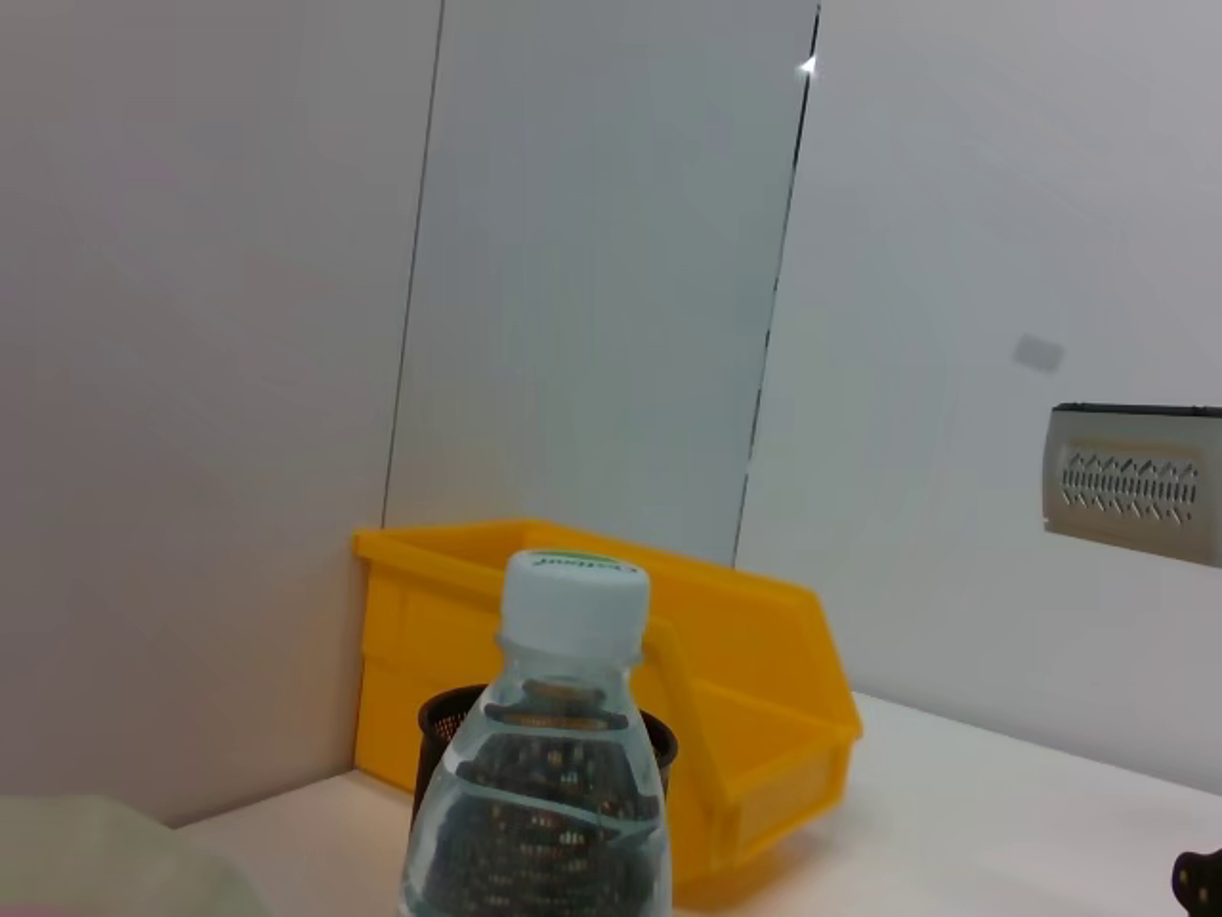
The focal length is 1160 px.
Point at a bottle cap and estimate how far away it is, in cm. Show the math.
Pixel: (569, 602)
Edge pixels: (503, 593), (646, 615)
Span in the image = √((646 − 503)² + (615 − 593)²) = 145 px
True span ≈ 3.0 cm
Distance = focal length × true span / span in the image = 1160 × 3.0 / 145 = 24.0 cm
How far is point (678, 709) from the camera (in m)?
0.46
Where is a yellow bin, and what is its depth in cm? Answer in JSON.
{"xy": [739, 673], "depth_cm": 59.0}
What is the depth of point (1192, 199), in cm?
74.6
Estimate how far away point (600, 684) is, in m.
0.24
